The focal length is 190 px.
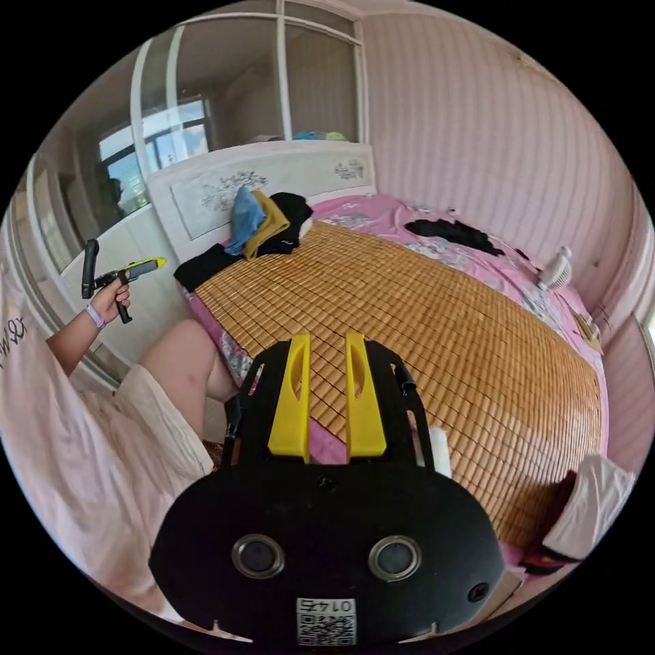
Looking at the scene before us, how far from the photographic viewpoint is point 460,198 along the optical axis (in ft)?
3.822

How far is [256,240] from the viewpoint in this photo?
2.396 feet

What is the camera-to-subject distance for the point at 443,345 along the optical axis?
0.494 meters

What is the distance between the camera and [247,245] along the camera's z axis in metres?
0.756

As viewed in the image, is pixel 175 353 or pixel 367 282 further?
pixel 367 282

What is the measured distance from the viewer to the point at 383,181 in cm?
156.9

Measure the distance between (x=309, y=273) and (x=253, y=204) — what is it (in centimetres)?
43.0

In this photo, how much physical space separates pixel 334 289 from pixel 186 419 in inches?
22.89

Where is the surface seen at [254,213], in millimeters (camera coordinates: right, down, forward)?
(-322, -521, 696)

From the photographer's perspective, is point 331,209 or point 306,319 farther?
point 331,209

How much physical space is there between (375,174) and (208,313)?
2.076m

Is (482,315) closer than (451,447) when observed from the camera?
No

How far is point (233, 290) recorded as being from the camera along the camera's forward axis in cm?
67.3

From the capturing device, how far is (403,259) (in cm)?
77.4

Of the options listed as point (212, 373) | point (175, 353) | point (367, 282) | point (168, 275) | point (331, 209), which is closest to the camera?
point (175, 353)

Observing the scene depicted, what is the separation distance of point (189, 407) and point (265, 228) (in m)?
0.716

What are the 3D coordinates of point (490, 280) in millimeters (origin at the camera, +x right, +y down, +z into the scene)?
(770, -253, 697)

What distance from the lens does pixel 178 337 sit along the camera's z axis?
430 mm

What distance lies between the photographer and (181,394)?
35.9cm

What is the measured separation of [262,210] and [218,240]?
0.430m

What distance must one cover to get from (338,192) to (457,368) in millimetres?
1625

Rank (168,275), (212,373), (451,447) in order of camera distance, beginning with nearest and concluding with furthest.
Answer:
(451,447) → (212,373) → (168,275)

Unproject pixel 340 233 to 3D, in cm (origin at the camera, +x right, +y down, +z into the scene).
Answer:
(6.0, -54.6, 95.3)
